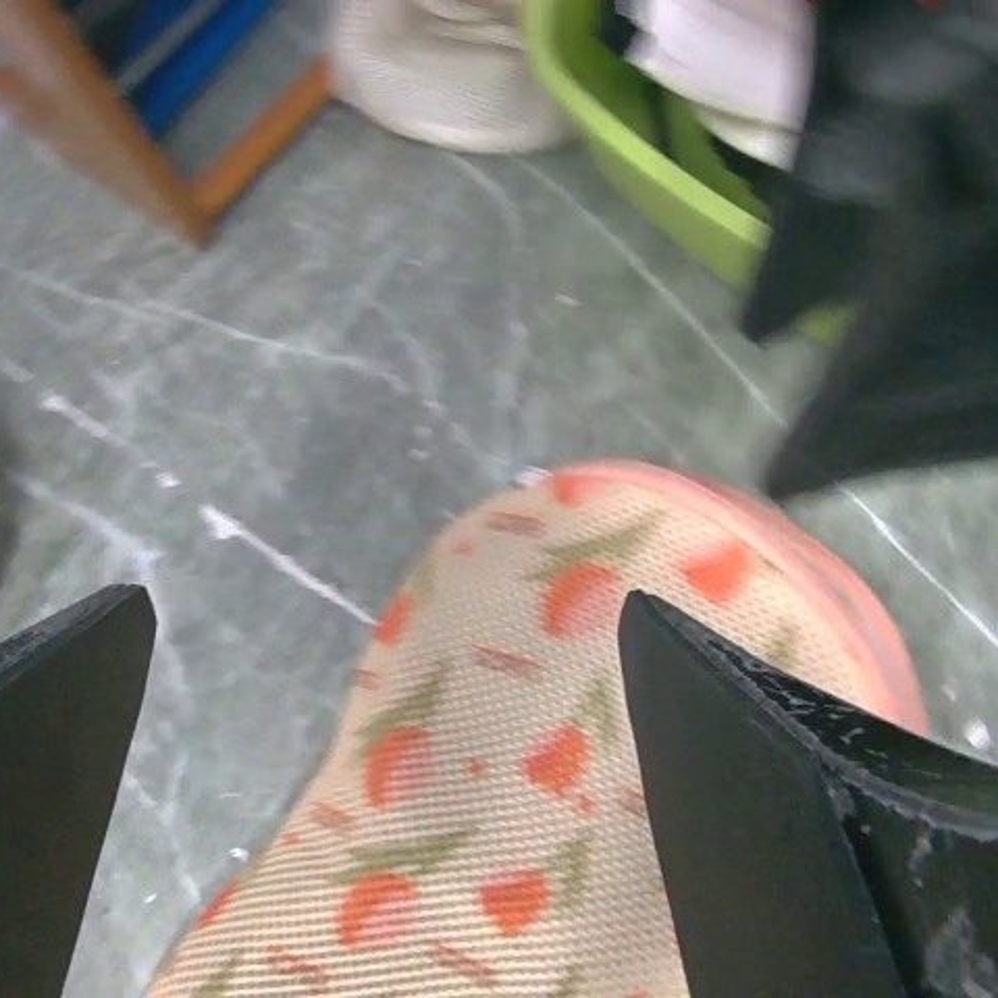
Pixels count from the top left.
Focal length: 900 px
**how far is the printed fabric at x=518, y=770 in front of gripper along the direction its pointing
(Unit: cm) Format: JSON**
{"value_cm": 3.2}

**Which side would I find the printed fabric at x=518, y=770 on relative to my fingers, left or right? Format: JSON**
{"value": "right"}

